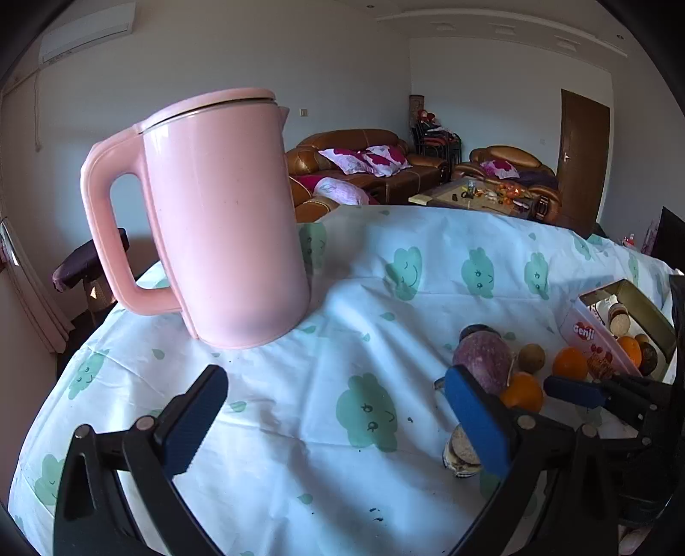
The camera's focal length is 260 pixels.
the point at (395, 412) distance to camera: 171 mm.
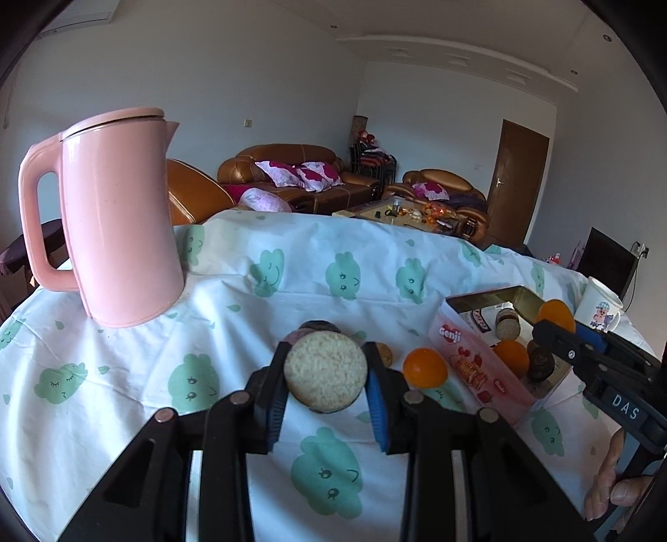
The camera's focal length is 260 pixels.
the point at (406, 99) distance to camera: 3410 mm.
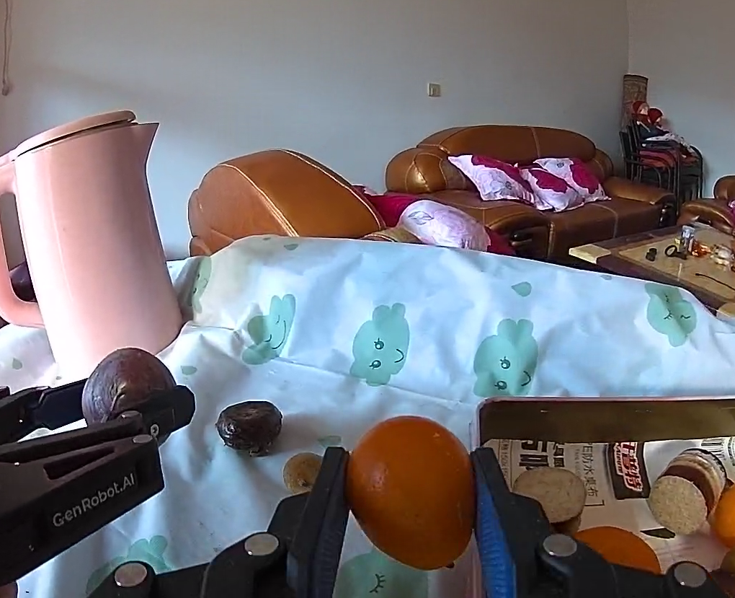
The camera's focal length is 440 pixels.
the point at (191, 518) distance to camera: 195 mm.
